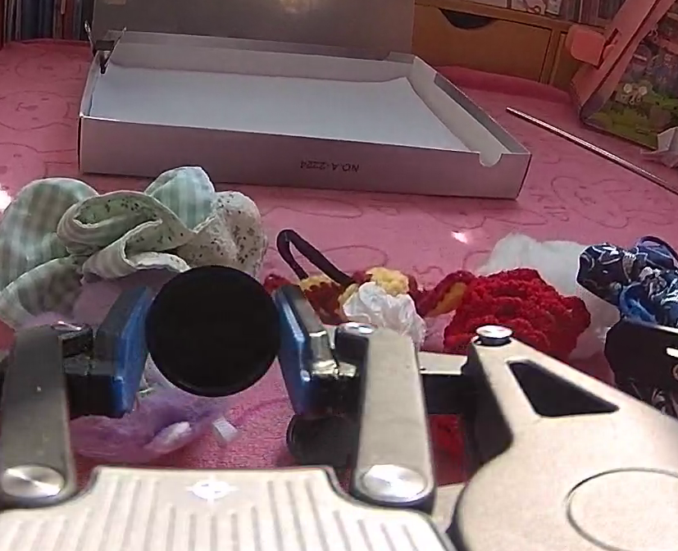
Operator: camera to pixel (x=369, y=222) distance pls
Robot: around 35.6 cm
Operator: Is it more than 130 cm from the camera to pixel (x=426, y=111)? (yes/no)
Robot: no
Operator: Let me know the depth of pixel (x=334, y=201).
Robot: around 36.7 cm
